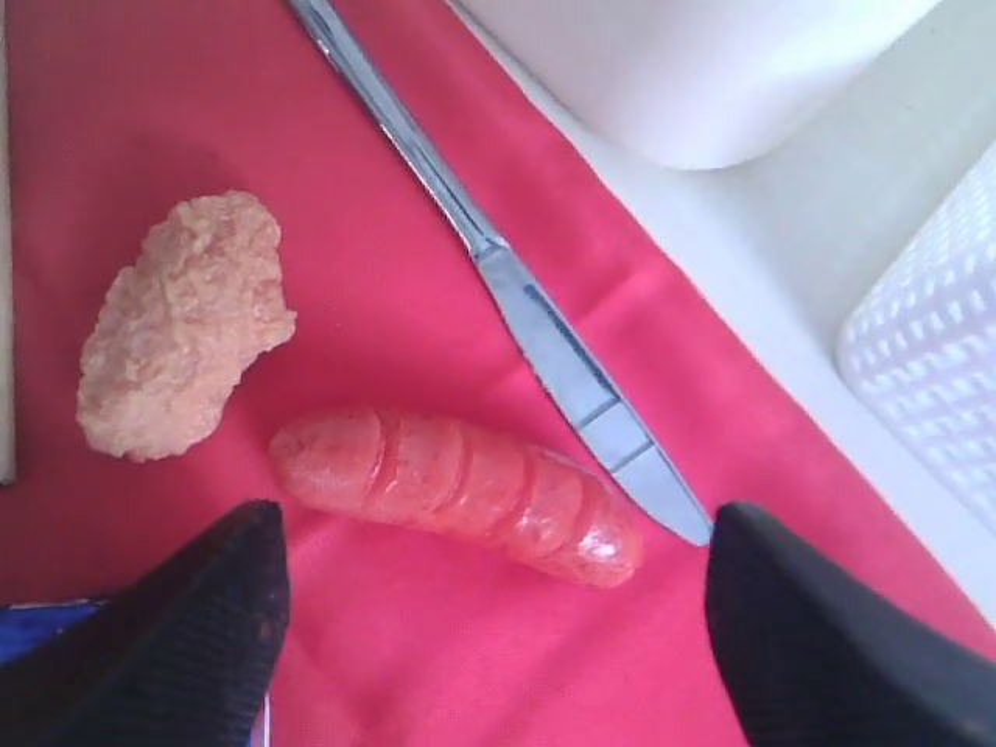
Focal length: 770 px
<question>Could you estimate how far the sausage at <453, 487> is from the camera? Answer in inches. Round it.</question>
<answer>roughly 7in</answer>
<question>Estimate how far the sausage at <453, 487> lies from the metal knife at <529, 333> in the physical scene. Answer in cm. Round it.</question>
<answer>roughly 5cm</answer>
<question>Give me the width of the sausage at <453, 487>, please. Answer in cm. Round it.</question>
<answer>roughly 3cm</answer>
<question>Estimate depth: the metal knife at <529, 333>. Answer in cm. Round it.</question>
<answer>roughly 21cm</answer>
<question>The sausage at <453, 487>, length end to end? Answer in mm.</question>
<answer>roughly 94mm</answer>
